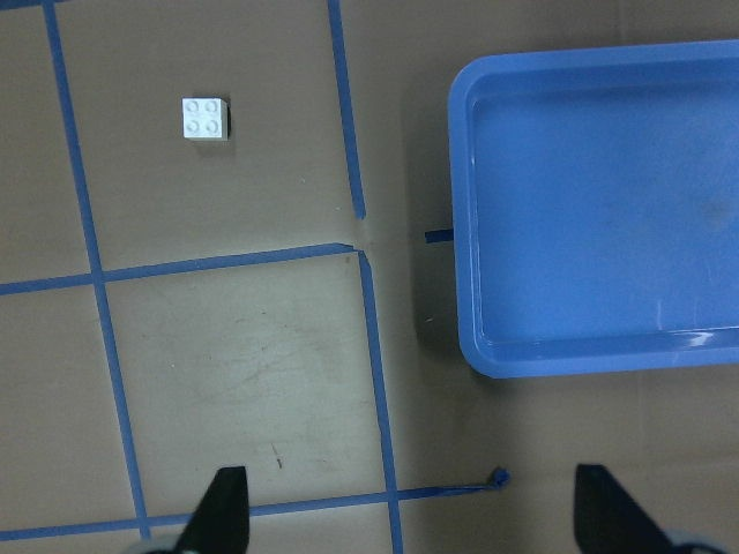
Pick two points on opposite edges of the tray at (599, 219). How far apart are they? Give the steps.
Actual size: about 26.7 cm
Edge pixels: (591, 50), (607, 371)
Size in pixels = sqrt((607 - 591)^2 + (371 - 50)^2) = 321 px
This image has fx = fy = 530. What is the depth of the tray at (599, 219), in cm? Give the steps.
Depth = focal length * actual size / size in pixels = 530 * 26.7 / 321 = 44.1 cm
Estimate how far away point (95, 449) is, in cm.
50.6
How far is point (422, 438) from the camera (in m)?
0.500
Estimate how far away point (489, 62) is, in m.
0.425
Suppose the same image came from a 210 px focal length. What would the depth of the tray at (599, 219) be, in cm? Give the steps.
Depth = focal length * actual size / size in pixels = 210 * 26.7 / 321 = 17.5 cm
